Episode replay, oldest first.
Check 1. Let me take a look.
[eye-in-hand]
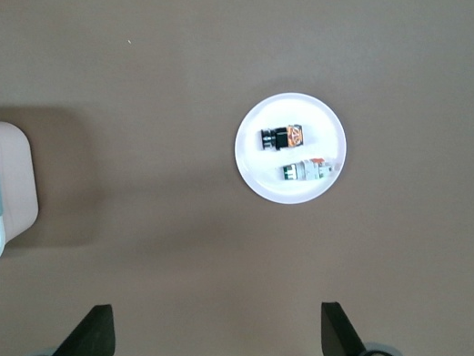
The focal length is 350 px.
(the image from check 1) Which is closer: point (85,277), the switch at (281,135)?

The switch at (281,135).

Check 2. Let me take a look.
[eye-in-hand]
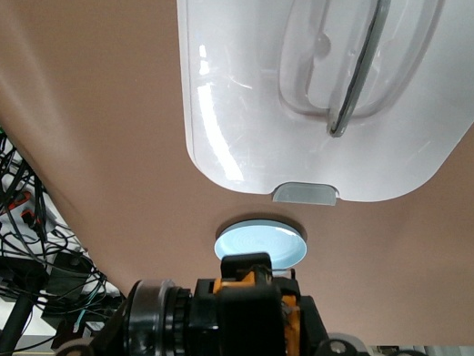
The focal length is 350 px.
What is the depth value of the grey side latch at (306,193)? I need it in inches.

13.7 inches.

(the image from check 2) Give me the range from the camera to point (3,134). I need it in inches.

20.7 inches.

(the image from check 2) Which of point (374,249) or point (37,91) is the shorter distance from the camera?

Point (37,91).

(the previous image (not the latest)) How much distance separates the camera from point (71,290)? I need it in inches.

26.3 inches.

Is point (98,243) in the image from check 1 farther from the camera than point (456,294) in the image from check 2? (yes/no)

No.

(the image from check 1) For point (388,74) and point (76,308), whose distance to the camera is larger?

Point (76,308).

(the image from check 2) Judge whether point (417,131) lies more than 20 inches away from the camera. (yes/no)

No.

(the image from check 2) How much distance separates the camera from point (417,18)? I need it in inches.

8.8 inches.

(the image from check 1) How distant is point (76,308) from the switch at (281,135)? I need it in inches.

20.0 inches.

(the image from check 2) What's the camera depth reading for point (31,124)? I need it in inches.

19.6 inches.

